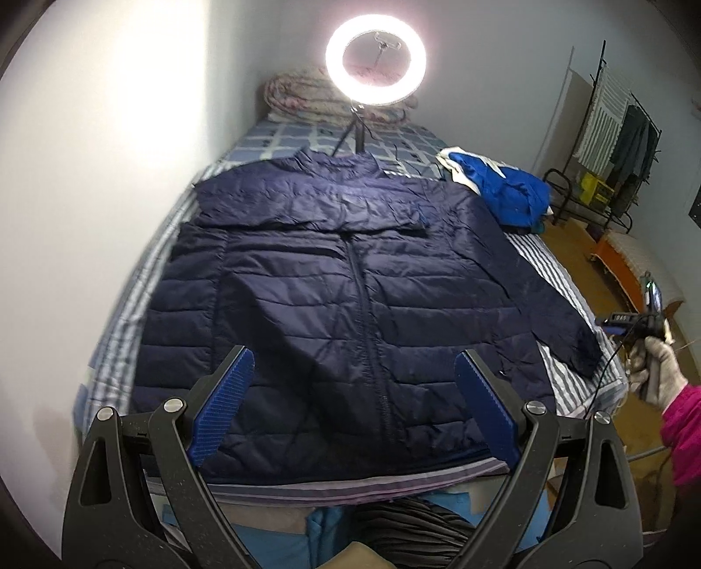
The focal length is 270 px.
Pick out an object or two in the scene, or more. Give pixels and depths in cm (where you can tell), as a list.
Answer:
- jacket [351, 307]: 34.9 cm
- blue garment [508, 193]: 59.1 cm
- ring light [376, 66]
- striped bed [561, 274]: 52.6 cm

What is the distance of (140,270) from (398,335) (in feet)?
1.40

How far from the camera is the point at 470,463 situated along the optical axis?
0.23 m

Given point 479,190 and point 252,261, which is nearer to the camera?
point 252,261

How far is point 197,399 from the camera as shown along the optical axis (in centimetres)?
7.2

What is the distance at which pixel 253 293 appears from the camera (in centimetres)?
34.2

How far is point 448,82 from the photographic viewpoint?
1258 mm

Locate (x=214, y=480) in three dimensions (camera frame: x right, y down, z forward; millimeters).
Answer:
(-142, 213, 193)

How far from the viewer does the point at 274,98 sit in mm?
1021

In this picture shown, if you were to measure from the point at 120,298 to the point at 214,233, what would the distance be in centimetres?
20.6

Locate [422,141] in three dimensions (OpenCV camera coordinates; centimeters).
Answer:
(36.5, -69.6, 120.7)

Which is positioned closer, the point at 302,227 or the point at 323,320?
the point at 323,320

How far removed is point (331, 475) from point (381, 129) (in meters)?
1.42

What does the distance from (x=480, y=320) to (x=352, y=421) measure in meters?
0.24

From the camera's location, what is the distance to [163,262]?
1.244 ft

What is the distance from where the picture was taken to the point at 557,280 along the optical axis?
19.95 inches

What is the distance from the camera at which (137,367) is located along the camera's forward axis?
248 millimetres
